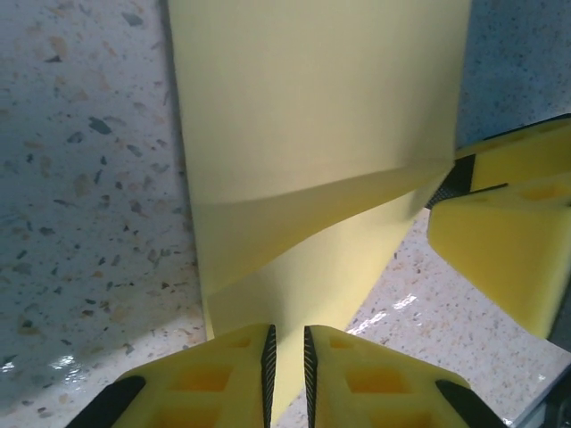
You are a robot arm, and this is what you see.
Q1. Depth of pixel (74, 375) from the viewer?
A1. It's roughly 9.2cm from the lens.

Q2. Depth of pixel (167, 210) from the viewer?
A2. It's roughly 9.5cm from the lens.

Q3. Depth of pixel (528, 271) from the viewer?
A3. It's roughly 8.5cm from the lens.

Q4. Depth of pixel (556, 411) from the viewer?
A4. It's roughly 28.7cm from the lens.

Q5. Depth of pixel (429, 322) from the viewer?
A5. It's roughly 17.3cm from the lens.

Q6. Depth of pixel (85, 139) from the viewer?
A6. It's roughly 8.2cm from the lens.

